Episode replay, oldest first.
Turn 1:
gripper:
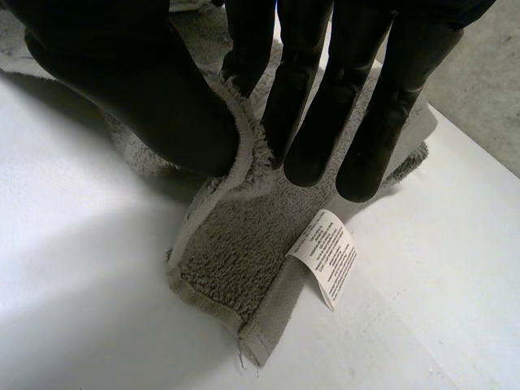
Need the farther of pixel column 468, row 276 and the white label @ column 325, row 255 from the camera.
It would be pixel column 468, row 276.

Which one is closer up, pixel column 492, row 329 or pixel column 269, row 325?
Pixel column 269, row 325 sits closer.

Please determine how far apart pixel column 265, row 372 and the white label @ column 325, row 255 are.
About 75 millimeters apart.

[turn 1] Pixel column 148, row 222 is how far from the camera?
156 millimeters, roughly.

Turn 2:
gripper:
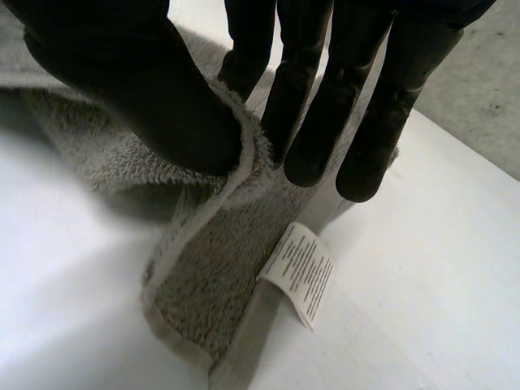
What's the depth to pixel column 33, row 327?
117 millimeters from the camera.

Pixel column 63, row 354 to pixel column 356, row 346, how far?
It comes to 134 millimeters.

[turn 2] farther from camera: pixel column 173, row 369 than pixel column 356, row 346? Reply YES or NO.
NO.

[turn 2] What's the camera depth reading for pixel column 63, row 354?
115 millimeters from the camera.

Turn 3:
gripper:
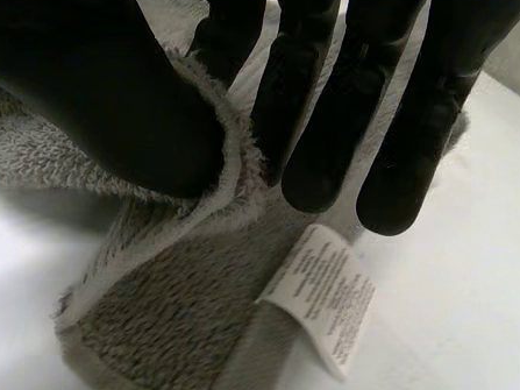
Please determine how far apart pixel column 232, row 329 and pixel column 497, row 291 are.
It's about 154 millimeters.

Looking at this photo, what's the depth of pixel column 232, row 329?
147 millimeters.

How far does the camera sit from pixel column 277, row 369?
144 millimeters.

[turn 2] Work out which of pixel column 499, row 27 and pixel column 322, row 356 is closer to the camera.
Pixel column 322, row 356 is nearer.

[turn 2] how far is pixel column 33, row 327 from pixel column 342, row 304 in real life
Looks like 146 millimeters.

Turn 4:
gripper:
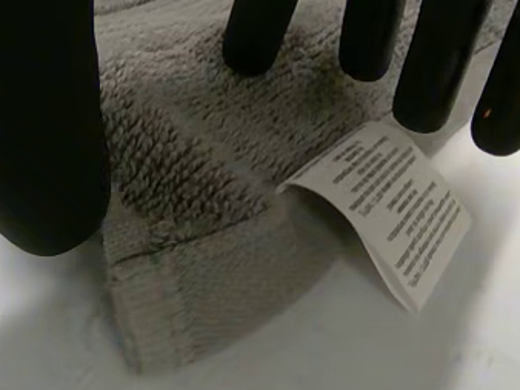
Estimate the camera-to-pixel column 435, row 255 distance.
144 millimeters, roughly.

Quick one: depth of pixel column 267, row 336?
Depth: 110 millimeters.

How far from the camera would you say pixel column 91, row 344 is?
Maybe 99 millimeters.

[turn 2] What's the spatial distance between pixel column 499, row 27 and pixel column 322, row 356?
Best guess: 628 millimeters.

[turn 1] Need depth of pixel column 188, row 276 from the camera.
146 millimeters from the camera.

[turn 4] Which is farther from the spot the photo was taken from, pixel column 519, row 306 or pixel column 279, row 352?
Farther: pixel column 519, row 306

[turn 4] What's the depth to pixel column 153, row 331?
I'd say 103 millimeters.

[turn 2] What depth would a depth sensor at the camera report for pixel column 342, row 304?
About 181 millimeters.

